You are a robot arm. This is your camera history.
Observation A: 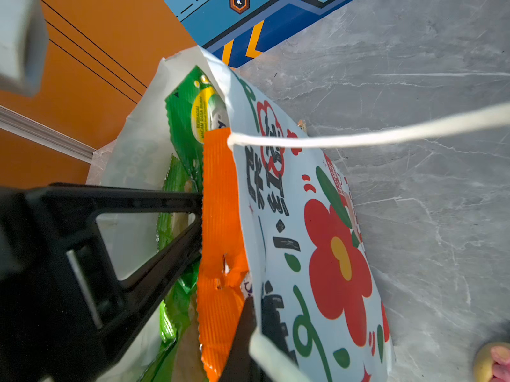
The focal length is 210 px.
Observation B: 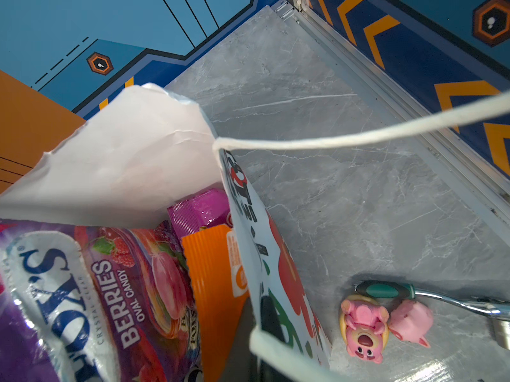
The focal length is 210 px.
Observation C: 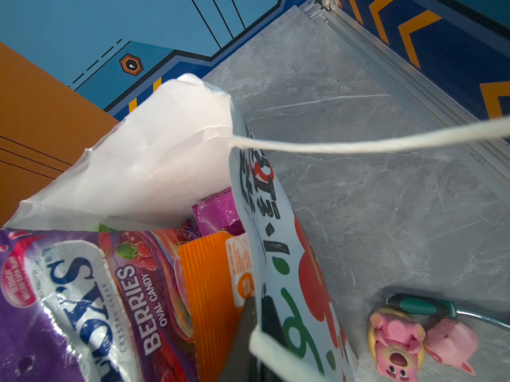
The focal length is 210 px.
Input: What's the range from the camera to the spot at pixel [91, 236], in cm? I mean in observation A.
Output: 7.9
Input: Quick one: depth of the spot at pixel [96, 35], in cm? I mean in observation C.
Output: 42.4
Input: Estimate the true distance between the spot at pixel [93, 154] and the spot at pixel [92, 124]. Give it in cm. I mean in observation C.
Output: 54.6
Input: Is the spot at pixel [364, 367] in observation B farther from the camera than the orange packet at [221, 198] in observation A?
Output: yes
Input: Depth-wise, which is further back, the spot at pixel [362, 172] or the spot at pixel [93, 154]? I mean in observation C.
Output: spot at pixel [362, 172]
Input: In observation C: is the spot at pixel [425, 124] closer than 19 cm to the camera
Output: no
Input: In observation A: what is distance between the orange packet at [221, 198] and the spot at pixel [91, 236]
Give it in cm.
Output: 5.3
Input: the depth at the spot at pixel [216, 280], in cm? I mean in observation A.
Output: 10.1
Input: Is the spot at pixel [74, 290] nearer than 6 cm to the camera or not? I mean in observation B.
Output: no
